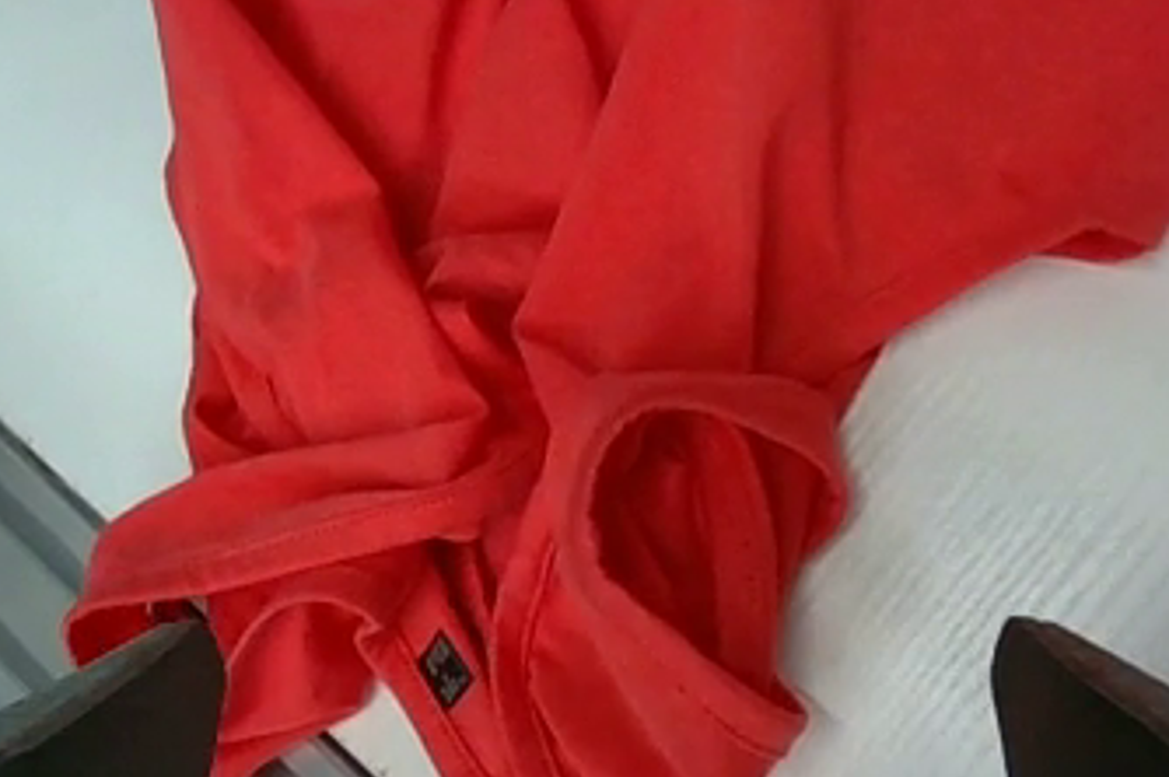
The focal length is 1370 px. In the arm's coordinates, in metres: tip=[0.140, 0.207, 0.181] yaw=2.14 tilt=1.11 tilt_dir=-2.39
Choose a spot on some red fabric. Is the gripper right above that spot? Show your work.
Red fabric: pixel (652, 12)
Spot straight below the gripper: (870, 719)
Error right in the image ≈ -0.032 m
Error up in the image ≈ 0.150 m
Image right, in the arm's axes = (cos(yaw), sin(yaw)) = (cos(2.14), sin(2.14)) = (-0.539, 0.842)
Image up, in the arm's axes = (-sin(yaw), cos(yaw)) = (-0.842, -0.539)
Move = error right × image right + error up × image up = -0.032 × (-0.539, 0.842) + 0.150 × (-0.842, -0.539) = (-0.109, -0.108) m
New position = tip + move = (0.140, 0.207) + (-0.109, -0.108) = (0.031, 0.099) m
Distance to move = √((-0.109)² + (-0.108)²) = 0.153 m
Lined up (within 0.02 m)? 0.153 ≥ 0.02, so no
